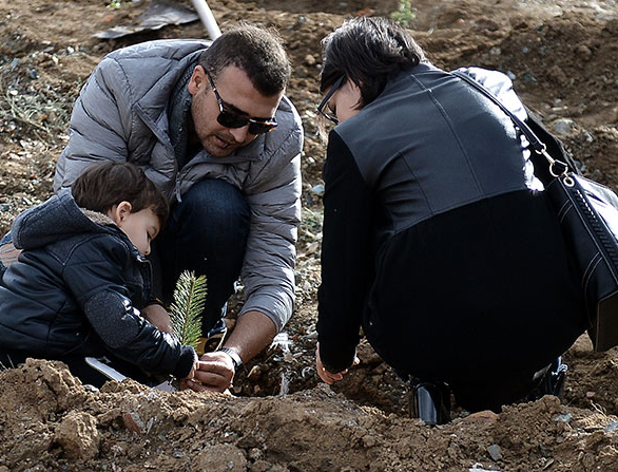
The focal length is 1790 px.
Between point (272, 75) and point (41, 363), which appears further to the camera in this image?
point (272, 75)

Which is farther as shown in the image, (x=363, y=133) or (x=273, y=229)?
(x=273, y=229)

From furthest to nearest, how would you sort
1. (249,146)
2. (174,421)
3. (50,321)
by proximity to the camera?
(249,146)
(50,321)
(174,421)

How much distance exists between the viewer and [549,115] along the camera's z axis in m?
12.8

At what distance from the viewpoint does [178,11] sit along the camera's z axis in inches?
569

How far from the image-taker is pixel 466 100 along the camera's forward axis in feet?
18.9

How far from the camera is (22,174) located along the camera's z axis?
10.6 m

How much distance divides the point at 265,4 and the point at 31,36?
2.97 meters

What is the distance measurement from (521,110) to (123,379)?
5.51ft

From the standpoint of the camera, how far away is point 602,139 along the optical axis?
38.9ft

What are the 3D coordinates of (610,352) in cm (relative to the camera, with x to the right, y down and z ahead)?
(132, 51, 784)

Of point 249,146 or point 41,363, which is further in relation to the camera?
point 249,146

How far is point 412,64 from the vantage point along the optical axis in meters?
6.10

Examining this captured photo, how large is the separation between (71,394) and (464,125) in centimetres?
150

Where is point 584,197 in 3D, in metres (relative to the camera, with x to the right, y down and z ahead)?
(0.88, -0.12, 5.74)

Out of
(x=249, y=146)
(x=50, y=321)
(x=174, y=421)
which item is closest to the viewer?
(x=174, y=421)

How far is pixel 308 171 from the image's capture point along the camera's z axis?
37.3 ft

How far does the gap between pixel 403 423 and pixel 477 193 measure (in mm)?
753

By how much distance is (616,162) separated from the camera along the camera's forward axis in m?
11.6

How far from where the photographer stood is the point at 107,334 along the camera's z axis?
6469 millimetres

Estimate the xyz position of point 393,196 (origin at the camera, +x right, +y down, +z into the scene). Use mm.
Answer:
(273, -126, 5775)

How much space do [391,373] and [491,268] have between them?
242 centimetres

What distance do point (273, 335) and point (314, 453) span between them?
2475 millimetres
